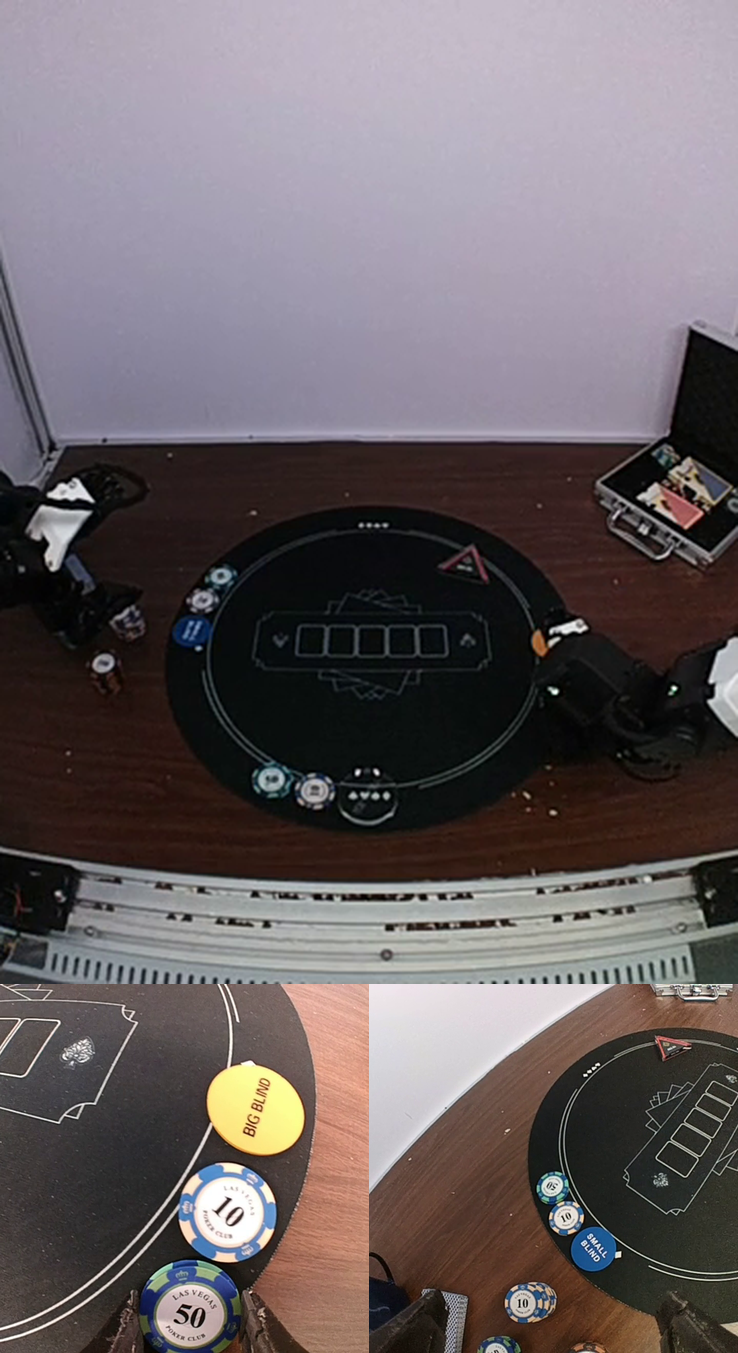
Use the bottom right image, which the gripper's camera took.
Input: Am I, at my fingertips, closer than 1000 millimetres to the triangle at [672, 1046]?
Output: Yes.
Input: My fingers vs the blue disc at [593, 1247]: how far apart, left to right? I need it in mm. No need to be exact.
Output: 44 millimetres to the right.
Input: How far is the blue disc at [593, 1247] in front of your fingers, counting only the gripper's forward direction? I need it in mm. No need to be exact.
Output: 148 millimetres.
